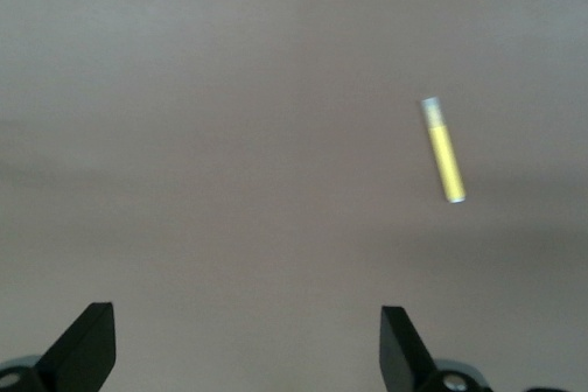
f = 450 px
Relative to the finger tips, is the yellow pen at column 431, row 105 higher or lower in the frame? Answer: The yellow pen at column 431, row 105 is higher in the frame.
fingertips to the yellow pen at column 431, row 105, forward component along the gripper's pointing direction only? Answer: Roughly 0.386 metres ahead of the tips.
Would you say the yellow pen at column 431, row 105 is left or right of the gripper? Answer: Confirmed: right.
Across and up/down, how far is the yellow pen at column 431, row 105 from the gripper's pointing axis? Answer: The gripper should go 0.193 metres right and 0.070 metres up.
